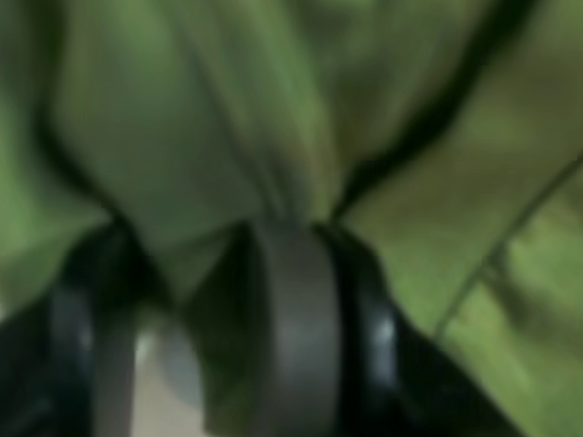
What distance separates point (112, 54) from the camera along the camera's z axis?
10.4 centimetres

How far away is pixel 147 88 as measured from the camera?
4.12 inches

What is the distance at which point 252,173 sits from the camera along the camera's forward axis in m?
0.11

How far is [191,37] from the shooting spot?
10.5 centimetres

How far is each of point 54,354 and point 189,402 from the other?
0.04m

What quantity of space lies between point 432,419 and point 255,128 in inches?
1.82

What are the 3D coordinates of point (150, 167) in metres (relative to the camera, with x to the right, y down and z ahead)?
(-0.018, -0.006, 0.104)

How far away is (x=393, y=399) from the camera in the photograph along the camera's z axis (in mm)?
81

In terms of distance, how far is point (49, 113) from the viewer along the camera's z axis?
4.21 inches

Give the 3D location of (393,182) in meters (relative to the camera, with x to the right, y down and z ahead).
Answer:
(0.013, -0.004, 0.111)

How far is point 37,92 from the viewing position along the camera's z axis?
107 millimetres

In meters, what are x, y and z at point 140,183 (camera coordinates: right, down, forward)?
(-0.020, -0.004, 0.104)

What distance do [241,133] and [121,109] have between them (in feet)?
0.05

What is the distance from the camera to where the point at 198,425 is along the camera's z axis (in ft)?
0.40

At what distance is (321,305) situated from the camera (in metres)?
0.08
